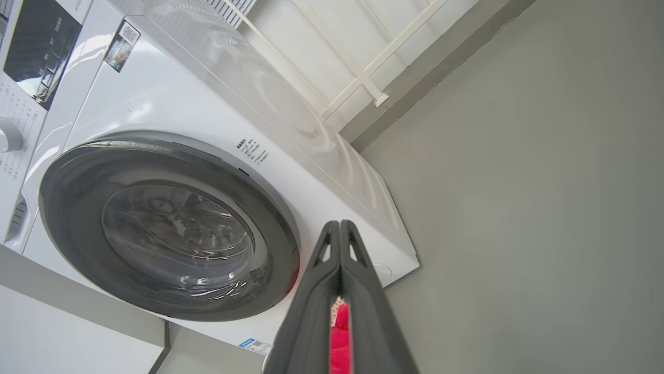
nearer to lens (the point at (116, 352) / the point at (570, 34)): point at (570, 34)
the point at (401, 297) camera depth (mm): 641
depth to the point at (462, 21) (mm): 1159
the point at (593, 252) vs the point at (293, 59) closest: point at (593, 252)
